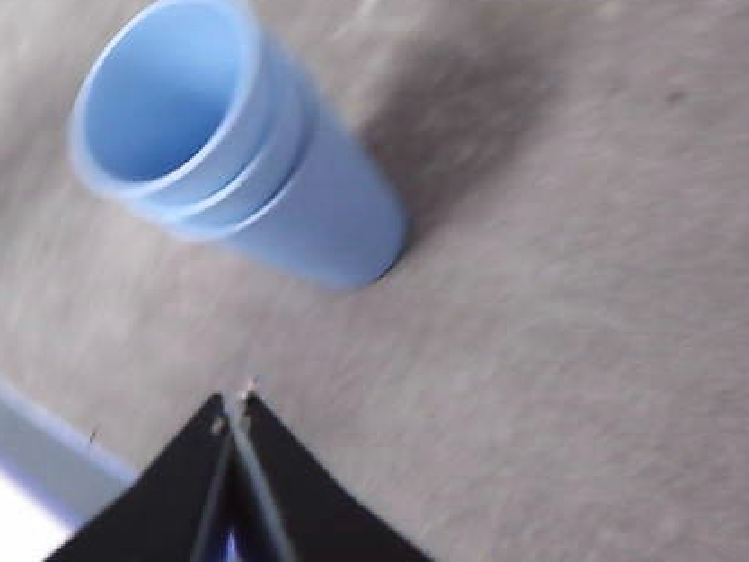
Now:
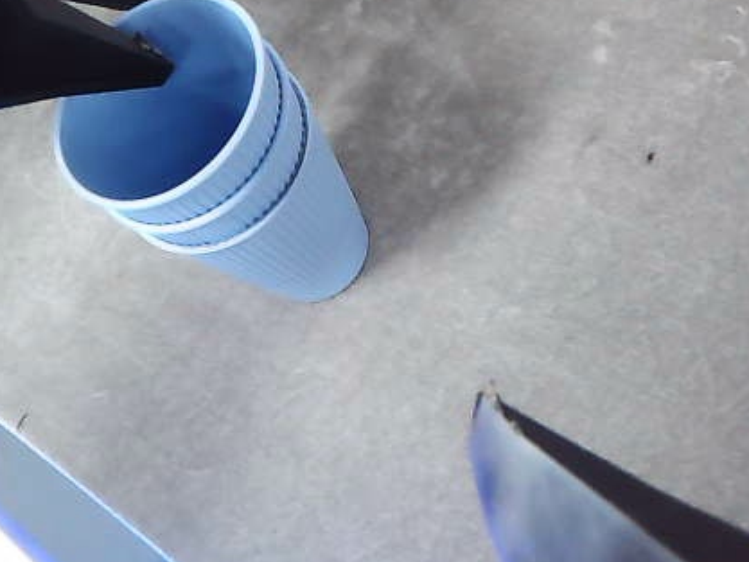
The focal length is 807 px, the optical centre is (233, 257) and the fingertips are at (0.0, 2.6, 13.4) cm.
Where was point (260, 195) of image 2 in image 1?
[274, 167]
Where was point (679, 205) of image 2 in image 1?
[714, 139]
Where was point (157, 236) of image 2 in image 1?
[184, 219]
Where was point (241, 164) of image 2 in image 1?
[248, 135]
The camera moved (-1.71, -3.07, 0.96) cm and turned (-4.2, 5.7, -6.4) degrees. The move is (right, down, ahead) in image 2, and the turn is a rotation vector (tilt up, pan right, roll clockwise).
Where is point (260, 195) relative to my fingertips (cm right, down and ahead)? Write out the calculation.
In image 1: (274, 167)
Lens distortion: small
Without the rotation = (274, 167) rotated by (4.2, -5.7, 6.4) degrees = (207, 107)
Parallax in y = 107 − 195 = -88 px
Pixels from centre = 107 − 257 = -150 px
Depth = (focal length × move down − pixels from centre × move ahead) ÷ parallax = (807 × (-3.07) − (-150) × 0.96) ÷ (-88) = (-2477.49 − (-144)) ÷ (-88) = -2333.49 ÷ (-88) = 26.5 cm
Right of the camera = (x − centre x) × depth ÷ focal length = (260 − 233) × 26.5 ÷ 807 = 0.9 cm
Down from the camera = (y − centre y) × depth ÷ focal length = (195 − 257) × 26.5 ÷ 807 = -2.0 cm
Offset = (right, down, depth) − fingertips = (0.9, -2.0, 26.5) − (0.0, 2.6, 13.4) = (0.9, -4.6, 13.1) cm
Between the fingers? no
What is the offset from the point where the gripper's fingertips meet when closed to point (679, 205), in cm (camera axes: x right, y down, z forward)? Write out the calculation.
In image 1: (714, 139)
Lens distortion: small
Without the rotation = (714, 139) rotated by (4.2, -5.7, 6.4) degrees = (628, 134)
Parallax in y = 134 − 205 = -71 px
Pixels from centre = 134 − 257 = -123 px
Depth = (focal length × move down − pixels from centre × move ahead) ÷ parallax = (807 × (-3.07) − (-123) × 0.96) ÷ (-71) = (-2477.49 − (-118.08)) ÷ (-71) = -2359.41 ÷ (-71) = 33.2 cm
Right of the camera ≈ 18.2 cm
Down from the camera ≈ -2.1 cm
Offset = (right, down, depth) − fingertips = (18.2, -2.1, 33.2) − (0.0, 2.6, 13.4) = (18.2, -4.7, 19.8) cm
Between the fingers? no
